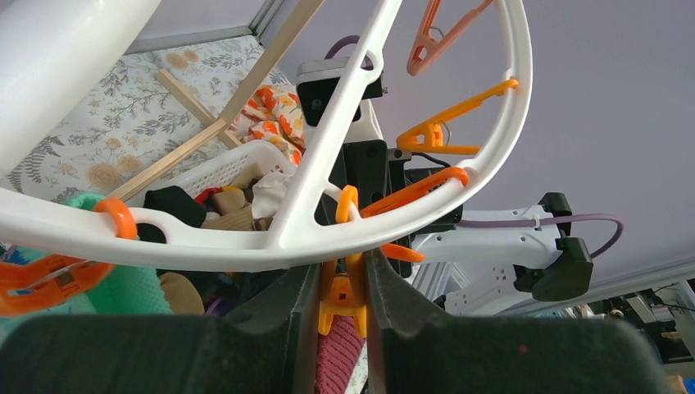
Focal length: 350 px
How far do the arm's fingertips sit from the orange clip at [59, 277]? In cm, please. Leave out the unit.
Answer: 9.5
